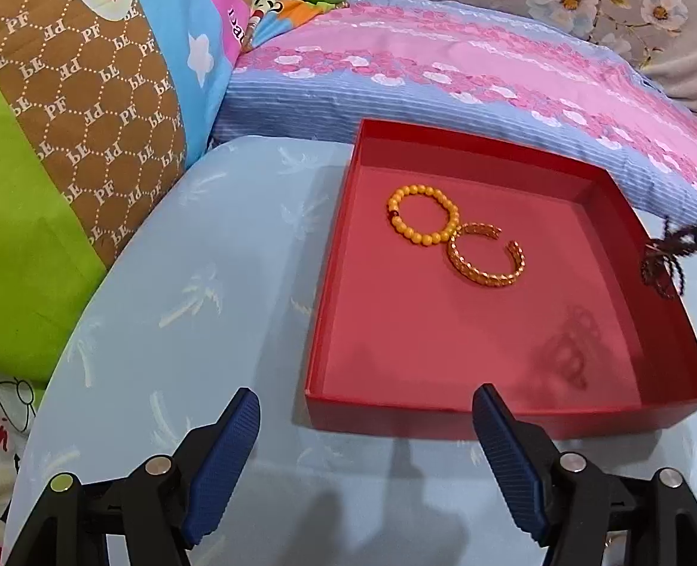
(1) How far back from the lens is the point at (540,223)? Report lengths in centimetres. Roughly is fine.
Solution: 29 cm
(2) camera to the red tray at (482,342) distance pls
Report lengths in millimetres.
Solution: 211 mm
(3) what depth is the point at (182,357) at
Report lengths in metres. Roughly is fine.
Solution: 0.20 m
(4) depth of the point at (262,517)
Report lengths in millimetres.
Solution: 146 mm
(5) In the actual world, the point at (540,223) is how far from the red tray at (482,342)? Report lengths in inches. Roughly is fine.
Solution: 6 in
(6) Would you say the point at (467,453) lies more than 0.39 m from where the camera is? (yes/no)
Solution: no
